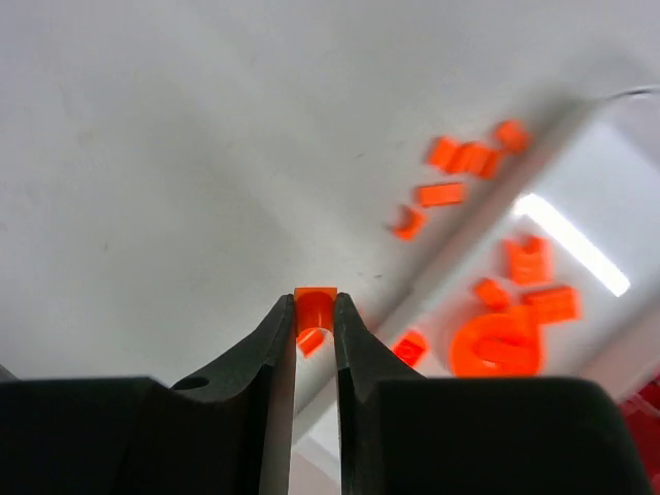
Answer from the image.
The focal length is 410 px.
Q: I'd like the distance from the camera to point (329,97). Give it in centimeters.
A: Estimated at 20.8 cm.
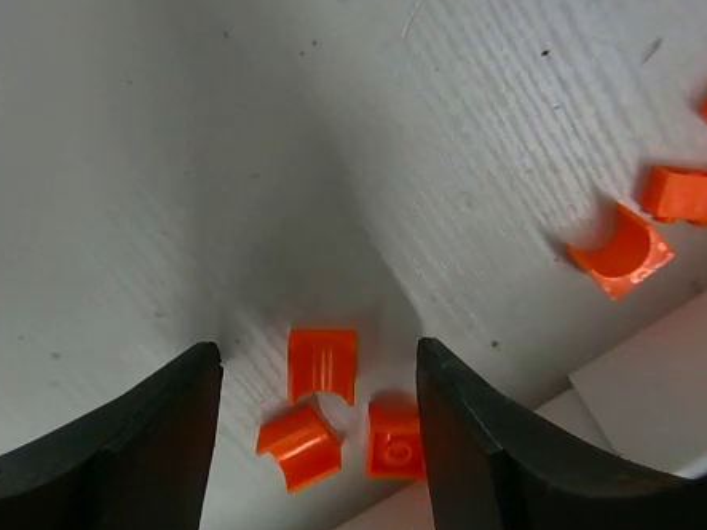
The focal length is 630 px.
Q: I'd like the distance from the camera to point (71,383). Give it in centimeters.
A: Estimated at 15.4 cm.
